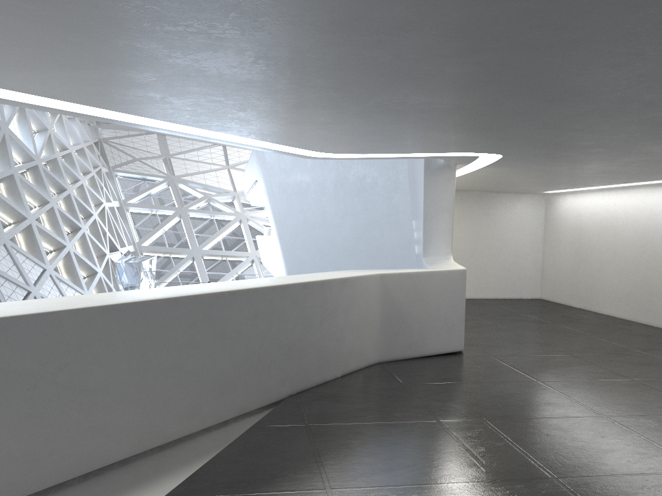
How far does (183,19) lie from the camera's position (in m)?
3.72

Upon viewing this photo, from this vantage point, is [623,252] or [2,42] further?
[623,252]

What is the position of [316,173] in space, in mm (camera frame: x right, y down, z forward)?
(-510, -2617, 20090)

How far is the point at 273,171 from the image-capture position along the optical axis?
74.1 feet

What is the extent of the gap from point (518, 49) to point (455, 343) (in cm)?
804

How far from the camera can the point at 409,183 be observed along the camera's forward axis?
16.1m

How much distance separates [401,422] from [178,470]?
288 centimetres

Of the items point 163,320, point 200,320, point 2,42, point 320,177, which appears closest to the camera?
point 2,42

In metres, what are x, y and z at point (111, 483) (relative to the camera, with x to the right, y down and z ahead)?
(-2.20, 2.36, 5.74)

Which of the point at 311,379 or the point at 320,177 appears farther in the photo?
the point at 320,177

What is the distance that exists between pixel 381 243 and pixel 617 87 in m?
11.9

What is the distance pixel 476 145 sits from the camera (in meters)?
9.28

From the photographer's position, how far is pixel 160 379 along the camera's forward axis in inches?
255

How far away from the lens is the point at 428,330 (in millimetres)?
11203

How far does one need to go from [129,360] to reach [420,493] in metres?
3.28

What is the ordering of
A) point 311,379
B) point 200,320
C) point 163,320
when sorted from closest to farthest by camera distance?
point 163,320 → point 200,320 → point 311,379

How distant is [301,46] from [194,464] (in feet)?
14.8

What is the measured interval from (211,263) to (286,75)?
45375 millimetres

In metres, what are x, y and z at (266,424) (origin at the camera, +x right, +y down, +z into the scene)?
(-0.81, 2.23, 7.23)

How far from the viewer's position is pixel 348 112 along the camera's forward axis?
259 inches

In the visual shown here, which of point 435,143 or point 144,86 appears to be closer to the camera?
point 144,86

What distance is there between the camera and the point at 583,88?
5539 mm

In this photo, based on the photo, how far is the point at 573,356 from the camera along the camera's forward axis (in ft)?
38.1
